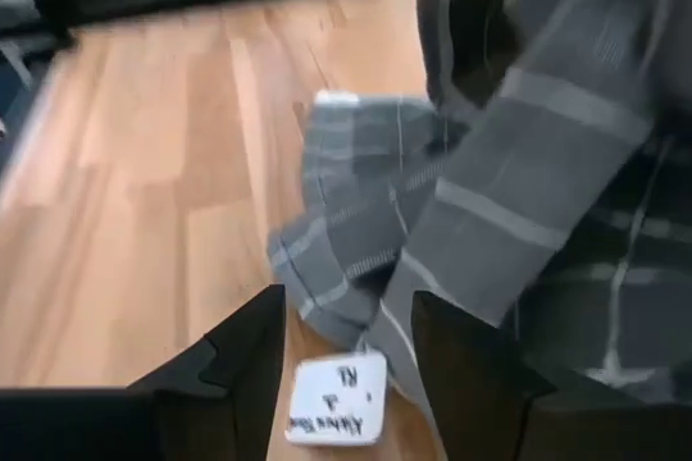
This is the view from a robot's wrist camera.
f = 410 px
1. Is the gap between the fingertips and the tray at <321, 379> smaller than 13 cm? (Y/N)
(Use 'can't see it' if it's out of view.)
can't see it
